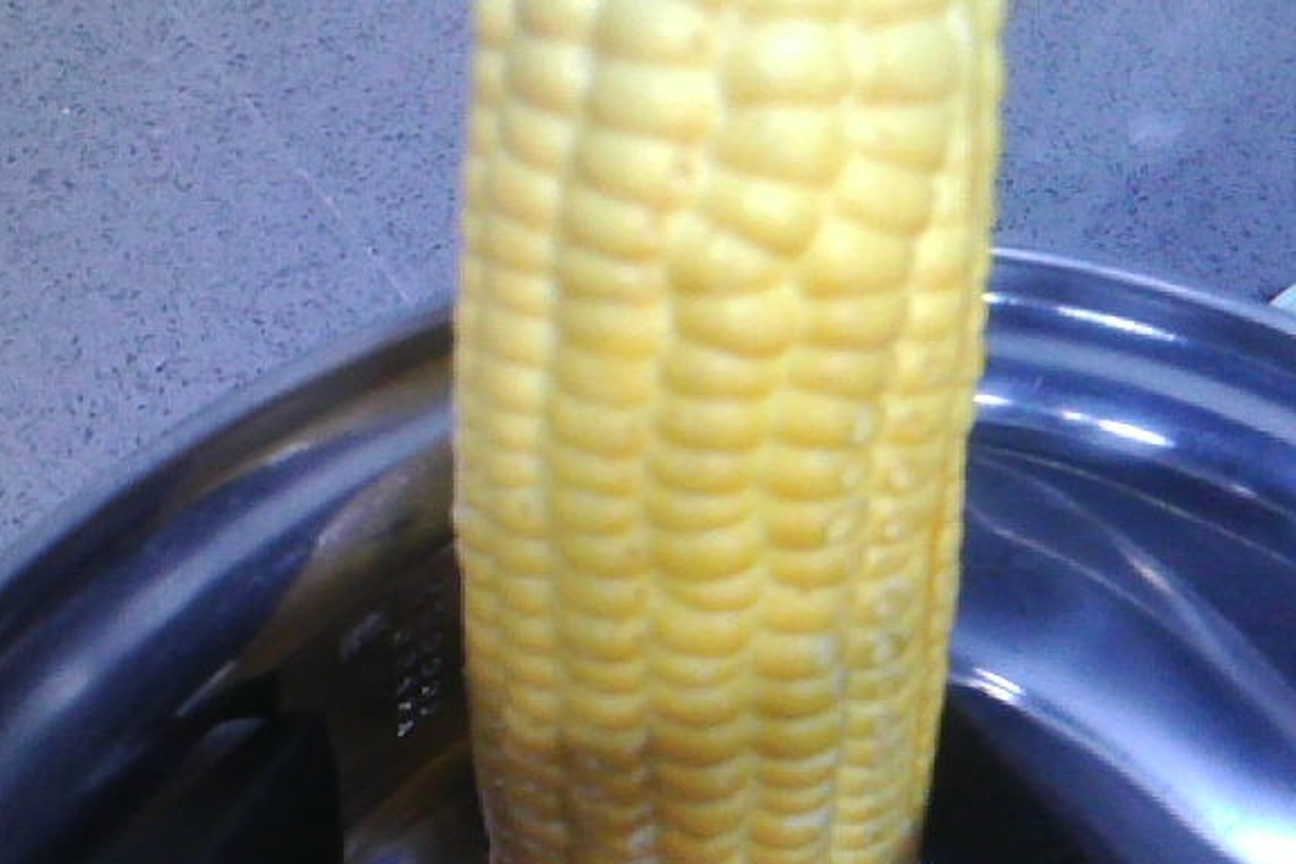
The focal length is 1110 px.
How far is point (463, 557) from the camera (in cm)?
9.2
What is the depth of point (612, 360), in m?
0.077
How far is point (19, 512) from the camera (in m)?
0.284
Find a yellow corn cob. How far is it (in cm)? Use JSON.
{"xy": [722, 319], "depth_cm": 7.5}
